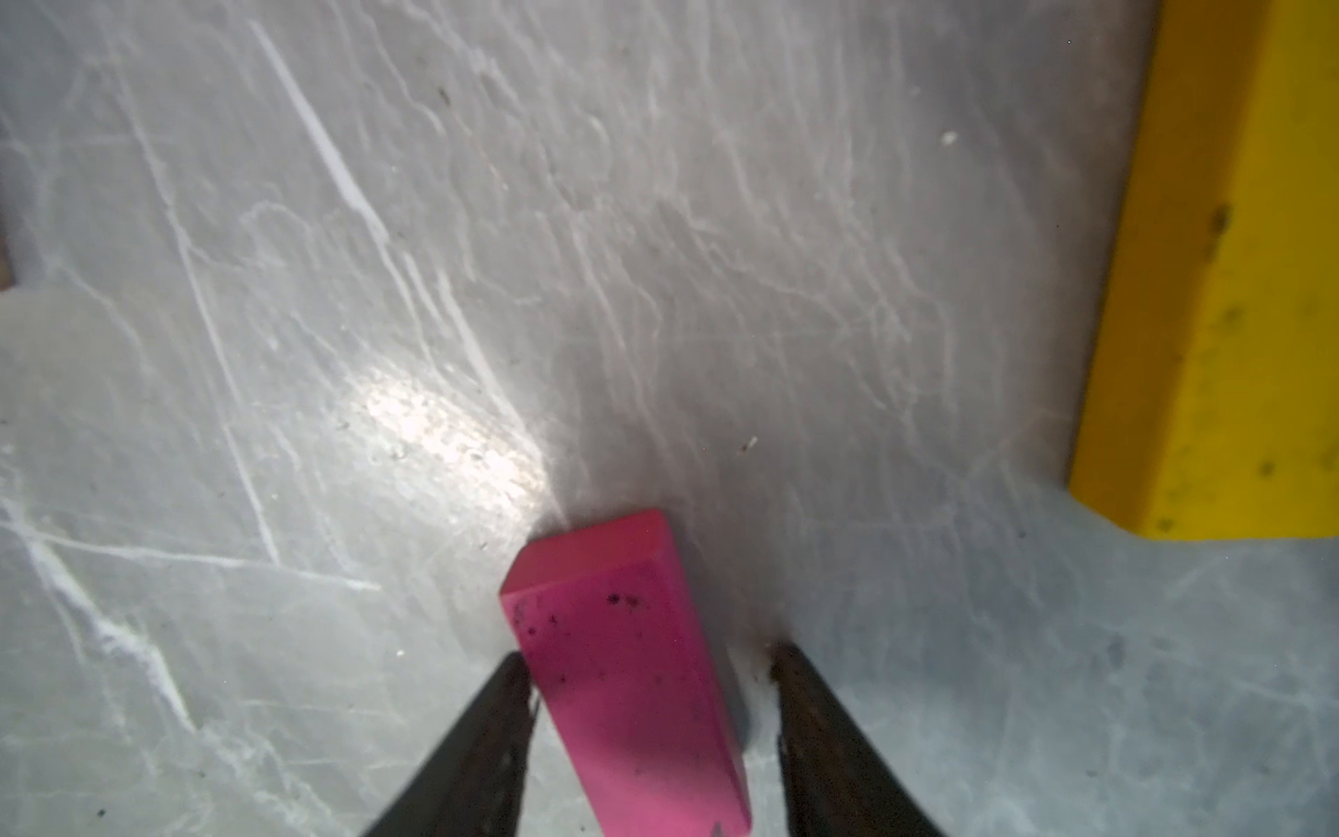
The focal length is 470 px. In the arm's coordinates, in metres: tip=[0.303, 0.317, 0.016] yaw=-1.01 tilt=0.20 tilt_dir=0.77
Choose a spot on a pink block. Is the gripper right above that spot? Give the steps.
Pink block: at (637, 725)
Spot straight below the gripper: (658, 676)
Gap right in the picture ≈ -0.003 m
Gap up in the picture ≈ 0.002 m
Picture right, in the arm's axes = (cos(yaw), sin(yaw)) = (cos(-1.01), sin(-1.01)) = (0.532, -0.847)
Picture up, in the arm's axes = (-sin(yaw), cos(yaw)) = (0.847, 0.532)
Move = gap right * picture right + gap up * picture up = -0.003 * (0.532, -0.847) + 0.002 * (0.847, 0.532) = (0.000, 0.004) m
Goal = tip + move = (0.303, 0.317) + (0.000, 0.004) = (0.303, 0.321) m
Distance to move = sqrt(0.000^2 + 0.004^2) = 0.004 m
Lined up (within 0.02 m)? 0.004 < 0.02, so yes
